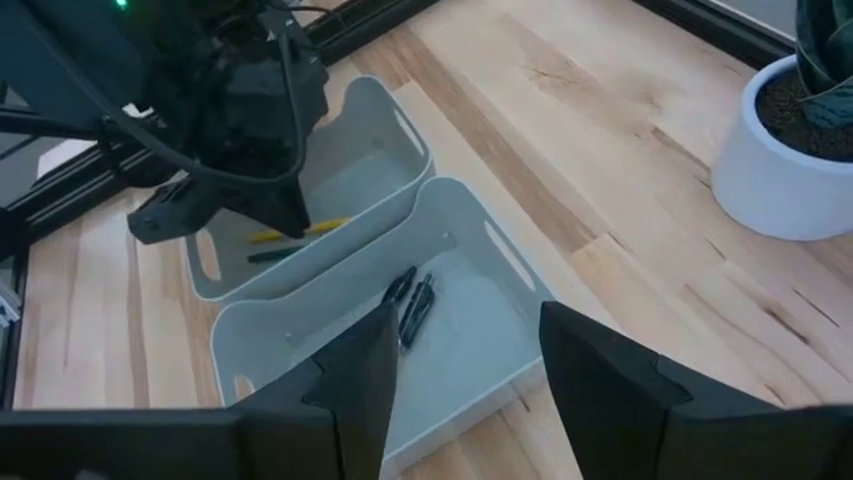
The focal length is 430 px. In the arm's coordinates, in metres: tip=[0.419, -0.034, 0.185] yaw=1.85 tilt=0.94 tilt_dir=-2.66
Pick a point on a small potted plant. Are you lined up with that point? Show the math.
Small potted plant: pixel (783, 168)
Going straight down, the gripper lands at: (527, 432)
Offset right in the image ≈ 0.164 m
Offset up in the image ≈ 0.123 m
Image right, in the arm's axes = (cos(yaw), sin(yaw)) = (cos(1.85), sin(1.85)) = (-0.276, 0.961)
Image up, in the arm's axes = (-sin(yaw), cos(yaw)) = (-0.961, -0.276)
Move = offset right * image right + offset up * image up = 0.164 * (-0.276, 0.961) + 0.123 * (-0.961, -0.276) = (-0.163, 0.124) m
New position = tip + move = (0.419, -0.034) + (-0.163, 0.124) = (0.256, 0.090) m
Distance to move = sqrt((-0.163)^2 + 0.124^2) = 0.205 m
Lined up (within 0.02 m)? 0.205 >= 0.02, so no
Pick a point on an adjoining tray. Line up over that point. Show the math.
Adjoining tray: pixel (472, 362)
Going straight down, the gripper lands at: (527, 432)
Offset right in the image ≈ -0.031 m
Offset up in the image ≈ 0.046 m
Image right, in the arm's axes = (cos(yaw), sin(yaw)) = (cos(1.85), sin(1.85)) = (-0.276, 0.961)
Image up, in the arm's axes = (-sin(yaw), cos(yaw)) = (-0.961, -0.276)
Move = offset right * image right + offset up * image up = -0.031 * (-0.276, 0.961) + 0.046 * (-0.961, -0.276) = (-0.036, -0.042) m
New position = tip + move = (0.419, -0.034) + (-0.036, -0.042) = (0.383, -0.076) m
Distance to move = sqrt((-0.036)^2 + (-0.042)^2) = 0.055 m
Lined up to begin with (within 0.02 m)? 0.055 >= 0.02, so no
